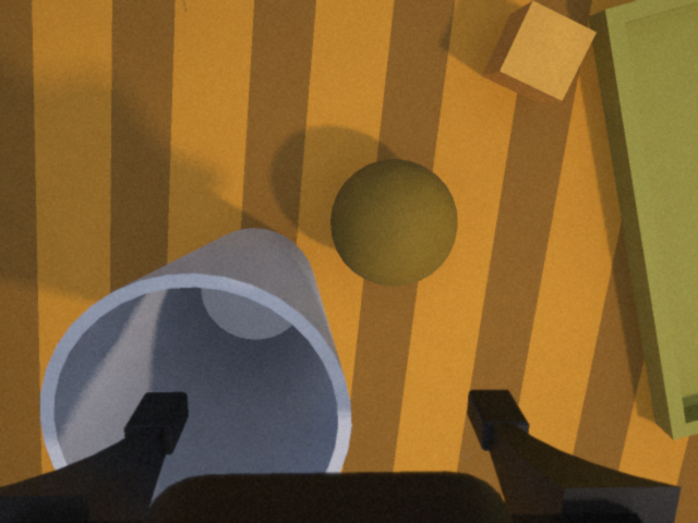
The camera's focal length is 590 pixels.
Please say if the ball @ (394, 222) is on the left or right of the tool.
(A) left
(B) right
(B) right
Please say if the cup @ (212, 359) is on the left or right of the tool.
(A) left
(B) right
(A) left
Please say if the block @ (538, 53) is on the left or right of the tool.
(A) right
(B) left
(A) right
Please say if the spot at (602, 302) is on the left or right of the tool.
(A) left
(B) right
(B) right
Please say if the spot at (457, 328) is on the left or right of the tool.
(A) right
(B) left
(A) right
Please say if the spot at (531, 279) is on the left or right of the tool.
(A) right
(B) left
(A) right
